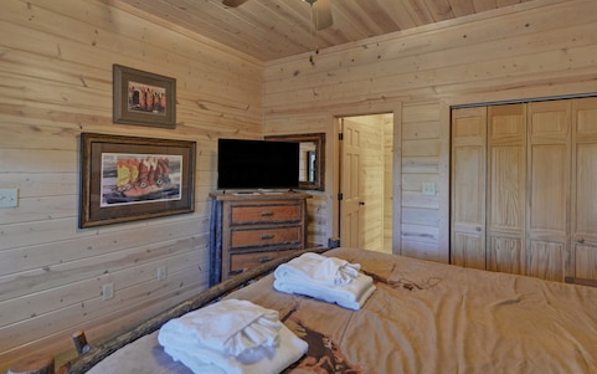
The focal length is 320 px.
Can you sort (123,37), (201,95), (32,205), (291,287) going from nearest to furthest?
(291,287) → (32,205) → (123,37) → (201,95)

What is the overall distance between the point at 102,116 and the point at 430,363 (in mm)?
2773

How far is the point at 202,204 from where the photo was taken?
342 cm

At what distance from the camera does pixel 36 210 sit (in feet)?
7.44

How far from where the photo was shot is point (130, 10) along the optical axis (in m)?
2.69

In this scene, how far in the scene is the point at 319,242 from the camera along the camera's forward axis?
3881 mm

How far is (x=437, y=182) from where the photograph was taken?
309 centimetres

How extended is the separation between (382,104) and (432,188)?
991 millimetres

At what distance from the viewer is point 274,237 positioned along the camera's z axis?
3345mm

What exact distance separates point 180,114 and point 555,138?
3297 mm

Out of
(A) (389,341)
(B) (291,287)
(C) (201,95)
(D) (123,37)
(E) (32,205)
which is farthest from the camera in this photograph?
(C) (201,95)

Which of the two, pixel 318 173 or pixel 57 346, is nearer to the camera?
pixel 57 346

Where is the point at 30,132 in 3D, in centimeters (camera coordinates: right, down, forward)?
(-185, -38, 220)

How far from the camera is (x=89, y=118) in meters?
2.51

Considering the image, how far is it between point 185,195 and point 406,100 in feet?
7.93

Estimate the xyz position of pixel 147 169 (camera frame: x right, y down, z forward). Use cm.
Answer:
(-135, -16, 287)

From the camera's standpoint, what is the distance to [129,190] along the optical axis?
2.75 m

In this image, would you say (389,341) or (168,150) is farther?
(168,150)

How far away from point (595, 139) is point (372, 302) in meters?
2.34

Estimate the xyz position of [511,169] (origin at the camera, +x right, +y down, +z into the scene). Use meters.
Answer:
(1.84, -0.16, 2.76)

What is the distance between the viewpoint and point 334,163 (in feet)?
12.3

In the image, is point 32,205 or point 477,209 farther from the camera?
point 477,209

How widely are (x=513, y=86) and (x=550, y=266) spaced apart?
1523 millimetres
